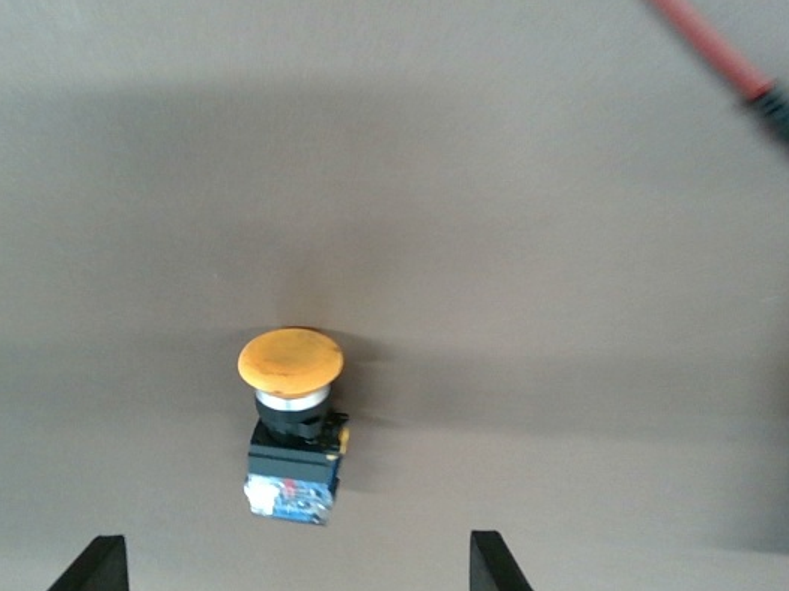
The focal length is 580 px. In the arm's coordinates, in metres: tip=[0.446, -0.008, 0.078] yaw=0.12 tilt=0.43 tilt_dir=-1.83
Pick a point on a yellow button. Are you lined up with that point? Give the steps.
Yellow button: at (289, 361)
Going straight down, the gripper lands at: (347, 378)
Error right in the image ≈ -0.018 m
Error up in the image ≈ 0.021 m
Image right, in the arm's axes = (cos(yaw), sin(yaw)) = (cos(0.12), sin(0.12)) = (0.993, 0.120)
Image up, in the arm's axes = (-sin(yaw), cos(yaw)) = (-0.120, 0.993)
Move = error right × image right + error up × image up = -0.018 × (0.993, 0.120) + 0.021 × (-0.120, 0.993) = (-0.020, 0.019) m
Target = tip + move = (0.446, -0.008) + (-0.020, 0.019) = (0.426, 0.011) m
Length of the move = √((-0.020)² + 0.019²) = 0.028 m
Lined up (within 0.02 m)? 0.028 ≥ 0.02, so no
